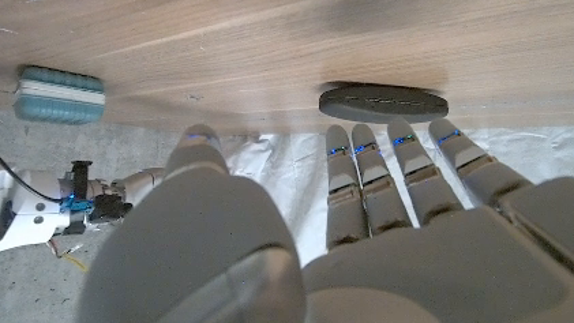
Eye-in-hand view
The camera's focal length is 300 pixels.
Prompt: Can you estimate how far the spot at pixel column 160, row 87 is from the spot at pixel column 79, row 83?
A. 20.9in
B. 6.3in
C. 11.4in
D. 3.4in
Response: D. 3.4in

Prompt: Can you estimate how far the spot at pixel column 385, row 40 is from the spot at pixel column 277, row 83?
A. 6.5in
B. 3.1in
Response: A. 6.5in

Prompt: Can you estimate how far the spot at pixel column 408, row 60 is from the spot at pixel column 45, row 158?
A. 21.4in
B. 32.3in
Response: B. 32.3in

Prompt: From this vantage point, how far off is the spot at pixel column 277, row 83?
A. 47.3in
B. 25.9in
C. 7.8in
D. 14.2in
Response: D. 14.2in

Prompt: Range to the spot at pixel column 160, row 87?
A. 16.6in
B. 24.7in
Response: A. 16.6in

